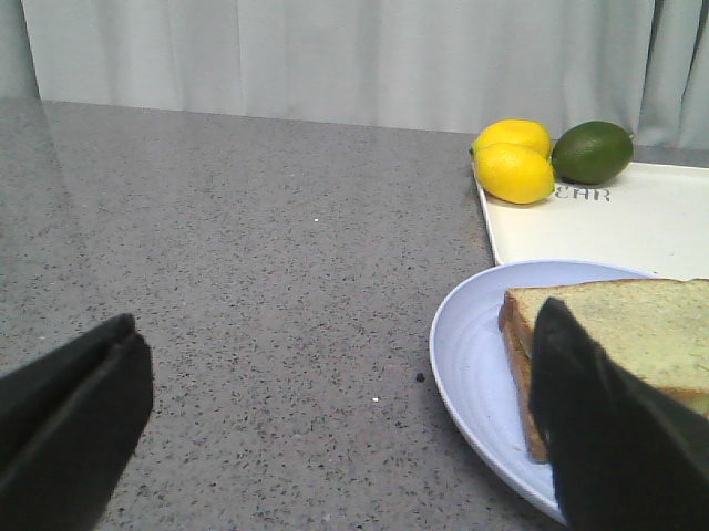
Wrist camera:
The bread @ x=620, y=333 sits 12.3 inches from the camera.
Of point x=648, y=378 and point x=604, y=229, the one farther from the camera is point x=604, y=229.
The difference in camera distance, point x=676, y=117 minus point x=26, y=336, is 13.1 inches.
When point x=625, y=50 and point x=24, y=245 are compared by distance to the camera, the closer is point x=24, y=245.
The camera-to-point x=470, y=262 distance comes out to 18.0 inches.
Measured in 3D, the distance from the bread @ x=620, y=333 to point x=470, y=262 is 6.2 inches.
